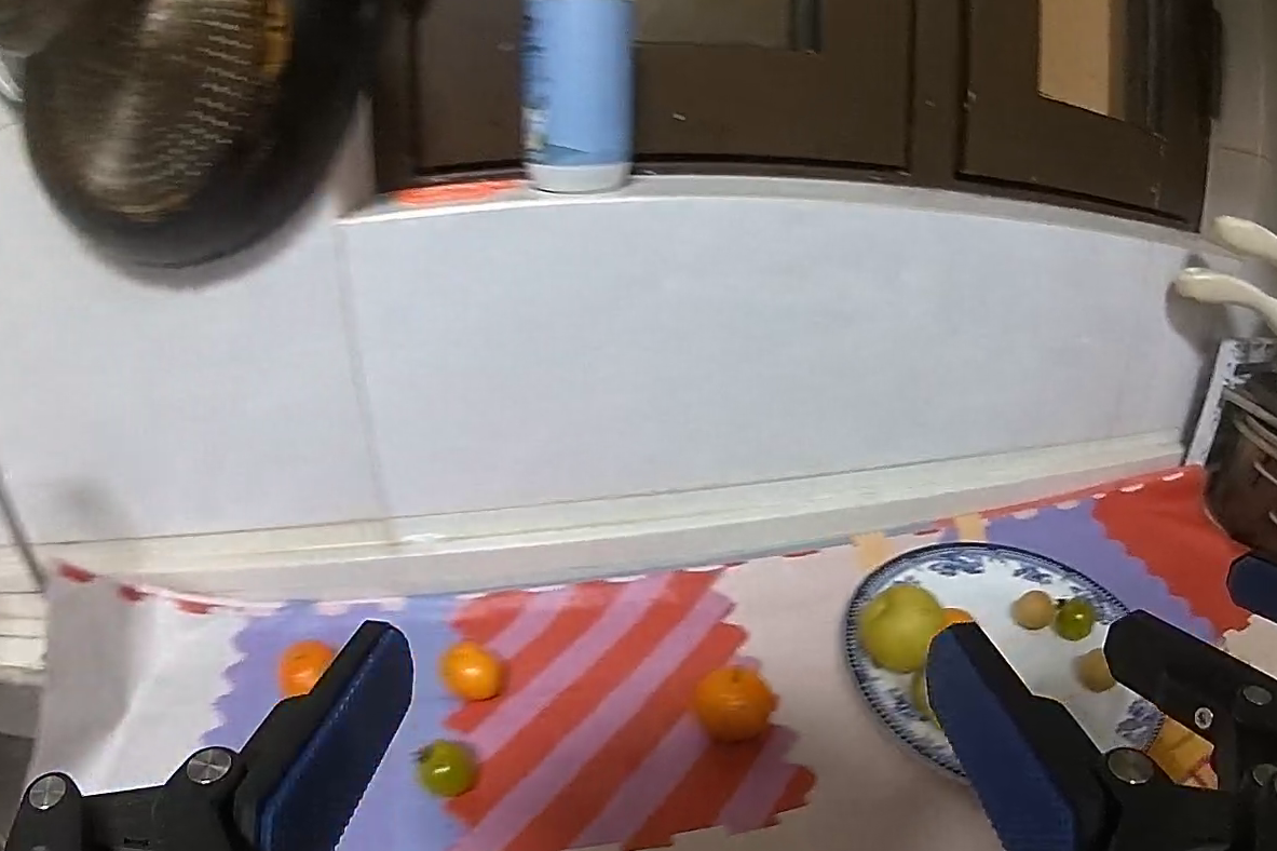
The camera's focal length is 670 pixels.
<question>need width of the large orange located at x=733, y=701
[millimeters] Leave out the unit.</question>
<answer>40</answer>
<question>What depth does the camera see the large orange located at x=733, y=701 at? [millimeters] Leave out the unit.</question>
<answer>307</answer>
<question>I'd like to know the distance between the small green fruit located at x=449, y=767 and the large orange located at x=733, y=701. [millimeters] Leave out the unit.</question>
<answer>141</answer>
